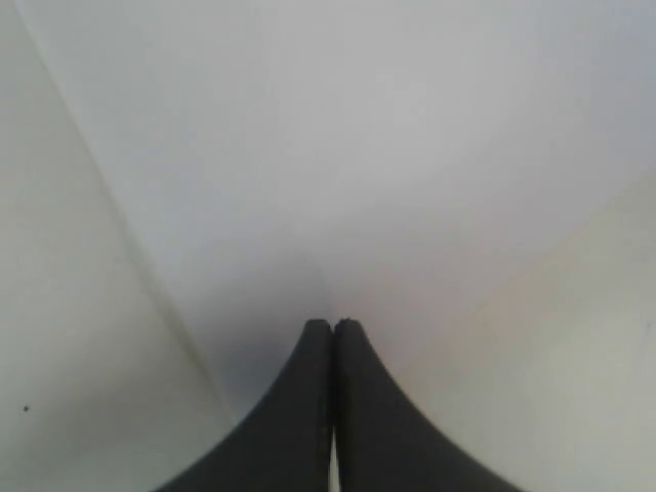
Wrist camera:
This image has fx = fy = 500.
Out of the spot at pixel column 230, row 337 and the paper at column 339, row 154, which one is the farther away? That's the paper at column 339, row 154.
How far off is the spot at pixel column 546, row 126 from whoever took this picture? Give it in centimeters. About 18.7 cm.
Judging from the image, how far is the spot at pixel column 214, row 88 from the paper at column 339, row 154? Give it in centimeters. ~3.8 cm
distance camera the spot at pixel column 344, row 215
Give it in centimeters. Roughly 14.0 cm.
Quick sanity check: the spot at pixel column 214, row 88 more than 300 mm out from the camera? No.
